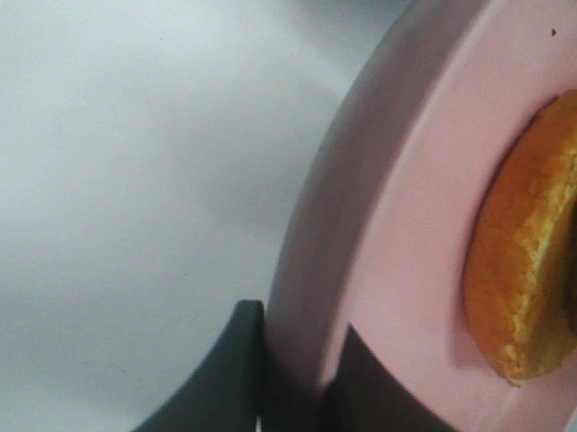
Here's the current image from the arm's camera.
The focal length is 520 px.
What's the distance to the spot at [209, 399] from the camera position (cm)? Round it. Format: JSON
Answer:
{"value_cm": 8}
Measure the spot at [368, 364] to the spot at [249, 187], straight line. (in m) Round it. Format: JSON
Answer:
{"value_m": 0.22}
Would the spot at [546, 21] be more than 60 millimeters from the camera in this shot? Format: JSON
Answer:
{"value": true}
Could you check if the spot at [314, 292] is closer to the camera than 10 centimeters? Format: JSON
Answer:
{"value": true}
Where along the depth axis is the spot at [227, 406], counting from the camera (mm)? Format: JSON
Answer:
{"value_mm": 75}
